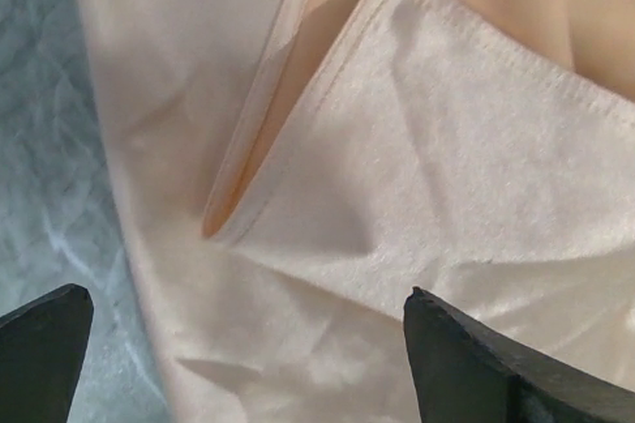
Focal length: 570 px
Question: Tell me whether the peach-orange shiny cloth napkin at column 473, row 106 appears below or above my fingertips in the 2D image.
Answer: The peach-orange shiny cloth napkin at column 473, row 106 appears above the fingertips in the 2D image.

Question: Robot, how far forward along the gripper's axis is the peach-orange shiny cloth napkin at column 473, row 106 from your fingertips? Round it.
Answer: About 6 cm, forward only.

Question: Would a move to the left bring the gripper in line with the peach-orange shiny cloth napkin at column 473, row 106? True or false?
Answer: False

